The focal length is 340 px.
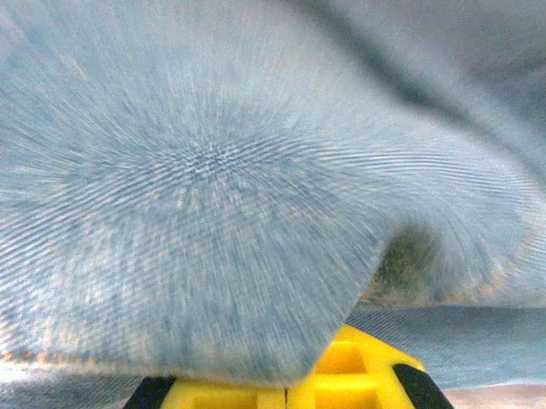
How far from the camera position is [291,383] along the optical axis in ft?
0.185

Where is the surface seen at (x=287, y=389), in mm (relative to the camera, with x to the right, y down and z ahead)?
(2, 31, 55)

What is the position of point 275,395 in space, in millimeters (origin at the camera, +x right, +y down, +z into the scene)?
(0, 31, 54)

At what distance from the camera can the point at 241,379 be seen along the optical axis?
5.8cm

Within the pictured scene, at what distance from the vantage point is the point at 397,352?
0.066 m

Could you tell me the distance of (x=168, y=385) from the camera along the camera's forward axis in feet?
0.188

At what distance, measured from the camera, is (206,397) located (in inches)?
2.26

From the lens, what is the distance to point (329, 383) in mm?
57

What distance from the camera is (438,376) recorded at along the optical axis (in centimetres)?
11.5

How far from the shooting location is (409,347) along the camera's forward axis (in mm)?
113

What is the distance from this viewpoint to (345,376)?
0.193ft
